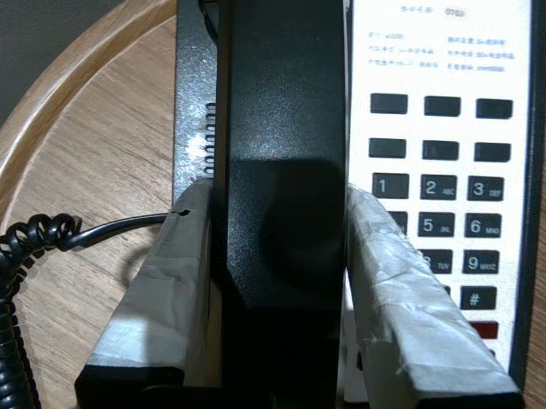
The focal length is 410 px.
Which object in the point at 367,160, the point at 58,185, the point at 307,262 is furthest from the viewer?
the point at 58,185

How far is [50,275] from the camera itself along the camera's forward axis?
0.195 m

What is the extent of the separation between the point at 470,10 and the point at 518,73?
3.2 centimetres

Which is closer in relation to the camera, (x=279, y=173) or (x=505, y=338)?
(x=279, y=173)

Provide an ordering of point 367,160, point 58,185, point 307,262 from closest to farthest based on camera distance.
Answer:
point 307,262 < point 367,160 < point 58,185

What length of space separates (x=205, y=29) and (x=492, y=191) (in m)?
0.129

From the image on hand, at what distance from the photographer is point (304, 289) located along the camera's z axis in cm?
9.3

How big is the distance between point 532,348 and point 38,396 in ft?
0.859

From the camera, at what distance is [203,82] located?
13.6 centimetres

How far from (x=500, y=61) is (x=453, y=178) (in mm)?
50

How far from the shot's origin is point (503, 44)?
0.176m

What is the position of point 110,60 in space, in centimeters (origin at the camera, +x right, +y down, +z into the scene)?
(-8.3, -7.4, 20.6)

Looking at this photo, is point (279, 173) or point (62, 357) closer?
point (279, 173)

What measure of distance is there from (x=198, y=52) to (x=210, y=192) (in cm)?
5.9

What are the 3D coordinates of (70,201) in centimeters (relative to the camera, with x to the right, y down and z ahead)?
(-10.2, -0.1, 20.1)

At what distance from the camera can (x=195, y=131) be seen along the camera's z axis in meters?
0.135

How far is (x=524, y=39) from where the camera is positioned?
0.176 meters

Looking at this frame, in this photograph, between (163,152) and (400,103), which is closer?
(400,103)

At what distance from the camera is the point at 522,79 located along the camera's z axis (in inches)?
6.94

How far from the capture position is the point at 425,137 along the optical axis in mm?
172

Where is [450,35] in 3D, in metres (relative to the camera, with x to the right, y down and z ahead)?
(0.071, -0.068, 0.173)

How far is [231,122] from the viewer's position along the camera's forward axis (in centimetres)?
9.8

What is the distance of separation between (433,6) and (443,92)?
3.4 cm
